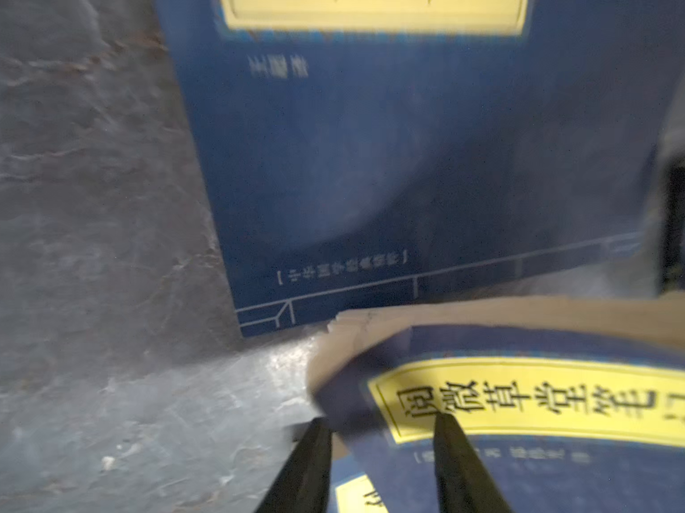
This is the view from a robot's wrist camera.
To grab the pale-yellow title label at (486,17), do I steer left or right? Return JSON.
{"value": "right"}
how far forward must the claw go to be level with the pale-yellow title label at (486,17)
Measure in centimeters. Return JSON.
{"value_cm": 5.6}
